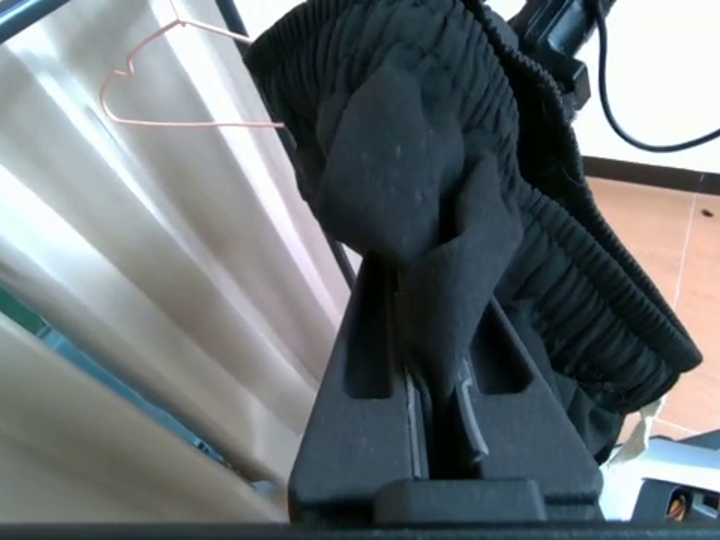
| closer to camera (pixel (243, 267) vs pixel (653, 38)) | Pixel (243, 267). |
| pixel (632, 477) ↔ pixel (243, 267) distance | 34.0 in. |
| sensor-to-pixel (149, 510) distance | 40.0 in. |
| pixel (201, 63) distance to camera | 31.0 in. |
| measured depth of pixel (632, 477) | 34.4 in. |
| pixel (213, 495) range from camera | 44.3 in. |
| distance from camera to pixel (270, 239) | 40.4 in. |
